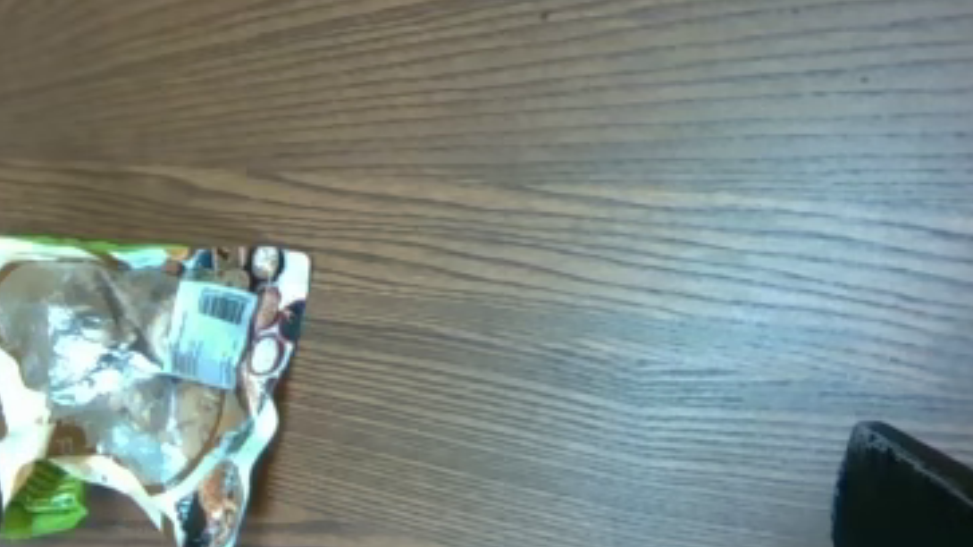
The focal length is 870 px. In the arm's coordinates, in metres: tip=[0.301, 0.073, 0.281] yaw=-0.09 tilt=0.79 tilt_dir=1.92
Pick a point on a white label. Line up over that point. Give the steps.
White label: at (213, 309)
Where the gripper would land: (688, 410)
Gap right in the image ≈ -0.231 m
Gap up in the image ≈ 0.044 m
Image right, in the arm's axes = (cos(yaw), sin(yaw)) = (cos(-0.09), sin(-0.09)) = (0.996, -0.090)
Image up, in the arm's axes = (-sin(yaw), cos(yaw)) = (0.090, 0.996)
Move = gap right × image right + gap up × image up = -0.231 × (0.996, -0.090) + 0.044 × (0.090, 0.996) = (-0.226, 0.065) m
Target = tip + move = (0.301, 0.073) + (-0.226, 0.065) = (0.075, 0.138) m
Distance to move = √((-0.226)² + 0.065²) = 0.235 m
Lined up already (within 0.02 m)? 0.235 ≥ 0.02, so no
